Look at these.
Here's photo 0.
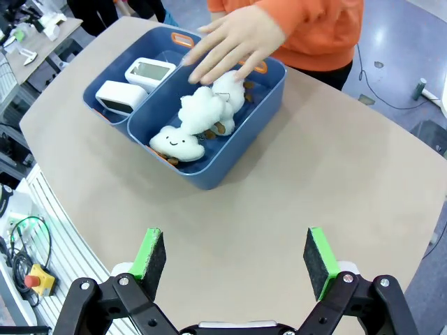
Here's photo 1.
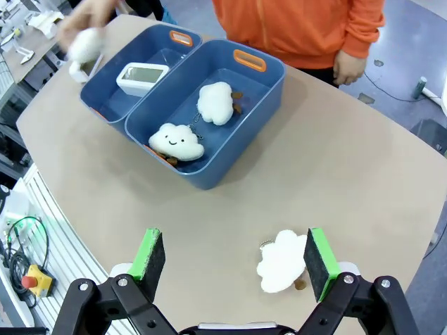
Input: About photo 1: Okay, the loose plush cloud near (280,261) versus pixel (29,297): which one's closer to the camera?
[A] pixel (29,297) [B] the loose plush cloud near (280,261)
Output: B
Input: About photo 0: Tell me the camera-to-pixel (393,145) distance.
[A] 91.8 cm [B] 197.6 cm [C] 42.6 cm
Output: C
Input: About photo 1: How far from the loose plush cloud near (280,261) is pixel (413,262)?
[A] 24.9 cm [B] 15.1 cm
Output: A
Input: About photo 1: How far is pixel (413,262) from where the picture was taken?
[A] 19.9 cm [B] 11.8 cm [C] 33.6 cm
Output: C
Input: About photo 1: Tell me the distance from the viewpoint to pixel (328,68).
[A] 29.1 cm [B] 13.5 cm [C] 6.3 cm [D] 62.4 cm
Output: D
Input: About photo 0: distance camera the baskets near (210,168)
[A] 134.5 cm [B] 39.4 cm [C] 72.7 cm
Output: B
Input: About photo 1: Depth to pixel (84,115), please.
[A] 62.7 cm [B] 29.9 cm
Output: A
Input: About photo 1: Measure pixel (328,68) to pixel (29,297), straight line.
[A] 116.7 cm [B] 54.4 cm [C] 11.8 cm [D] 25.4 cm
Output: A
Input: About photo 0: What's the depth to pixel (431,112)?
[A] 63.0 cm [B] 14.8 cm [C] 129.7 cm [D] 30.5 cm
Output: C
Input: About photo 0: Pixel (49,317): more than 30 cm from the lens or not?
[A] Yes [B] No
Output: A
